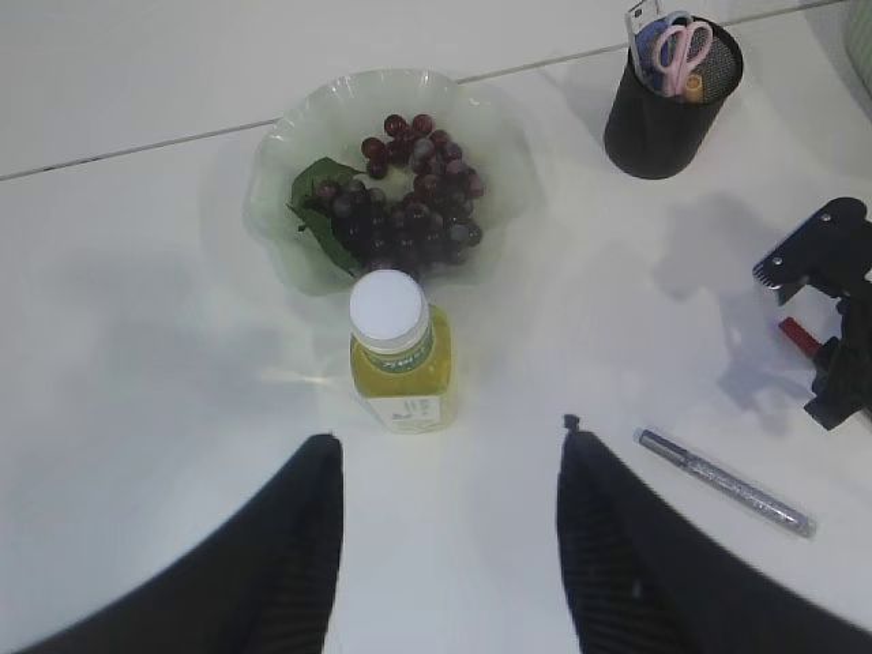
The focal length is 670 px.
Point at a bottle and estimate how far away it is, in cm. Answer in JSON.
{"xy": [401, 334], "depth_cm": 32.8}
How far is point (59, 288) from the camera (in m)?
0.57
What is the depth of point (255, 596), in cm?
7.1
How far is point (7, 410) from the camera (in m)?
0.54
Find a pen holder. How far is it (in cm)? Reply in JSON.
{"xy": [656, 132], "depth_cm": 52.3}
